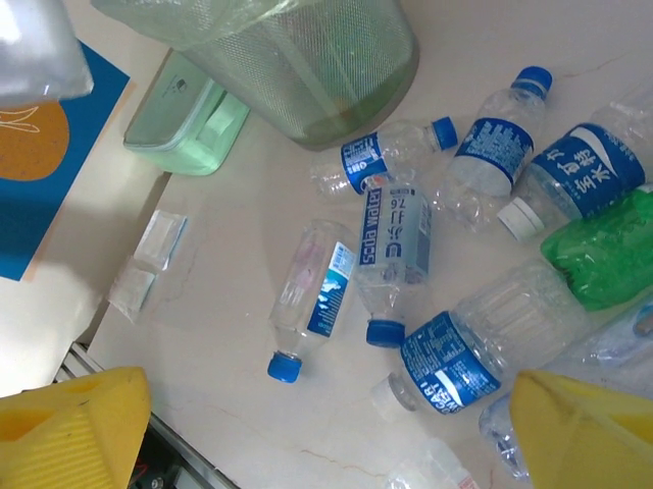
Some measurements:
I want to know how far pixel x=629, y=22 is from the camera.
Somewhere near 35.4 centimeters.
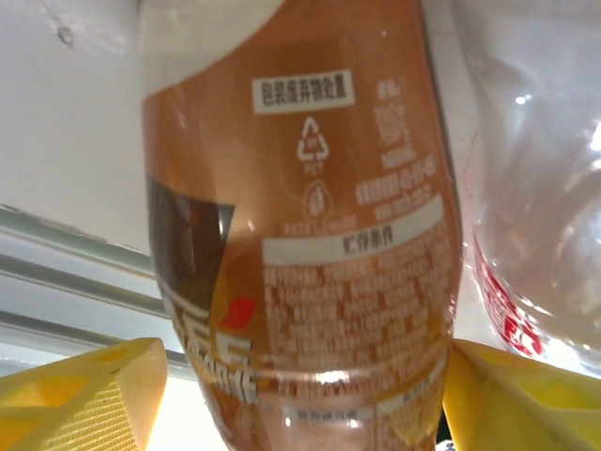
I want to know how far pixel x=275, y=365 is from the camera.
Somewhere near 6.1 centimeters.
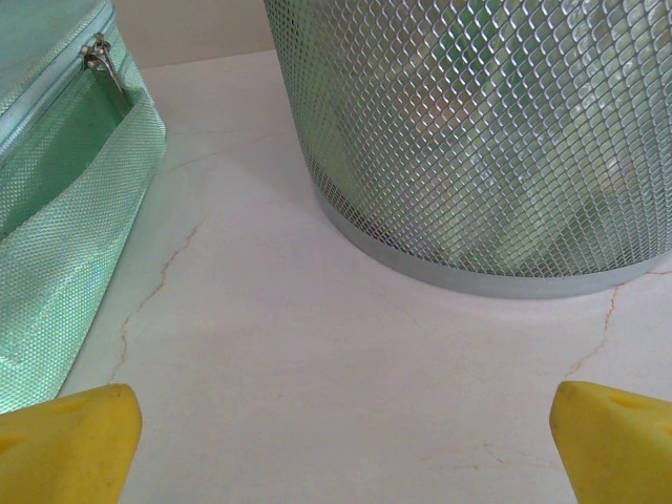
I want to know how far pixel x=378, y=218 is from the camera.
Somewhere near 16.8 centimeters.
